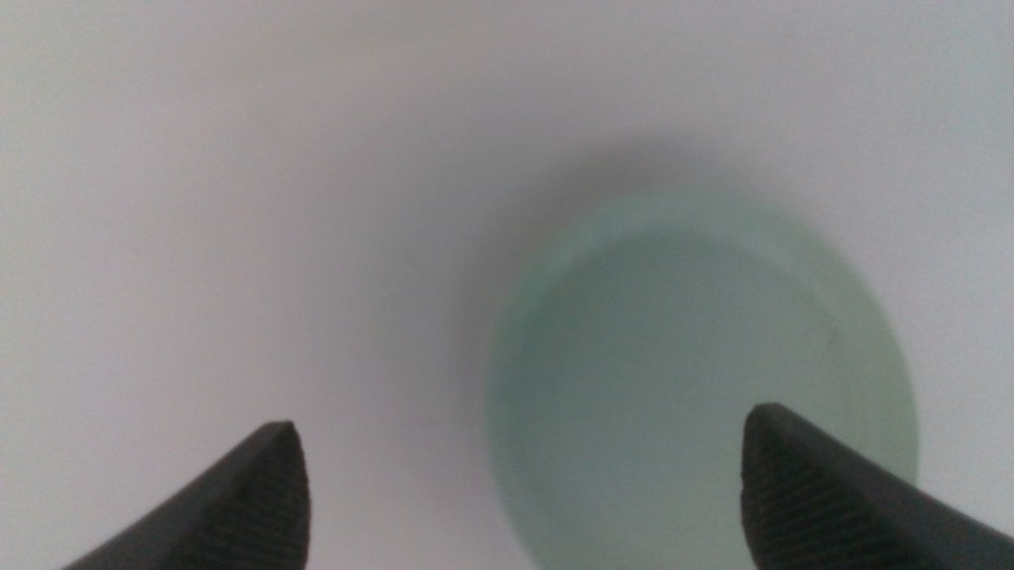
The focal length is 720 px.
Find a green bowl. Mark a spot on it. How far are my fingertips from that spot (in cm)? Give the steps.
Where the fingertips would meet: at (537, 460), depth ≈ 11.9 cm
Green bowl: at (696, 380), depth ≈ 32.6 cm
Ahead = object depth − fingertip depth = 32.6 − 11.9 = 20.7 cm
Right of the fingertips ≈ 7.9 cm
Down from the fingertips ≈ 1.3 cm
Straight-line distance = √(ahead² + right² + down²) = √(20.7² + 7.9² + 1.3²) = 22.2 cm
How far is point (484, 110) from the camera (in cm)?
34.4
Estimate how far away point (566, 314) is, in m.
0.322
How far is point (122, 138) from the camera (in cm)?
30.5
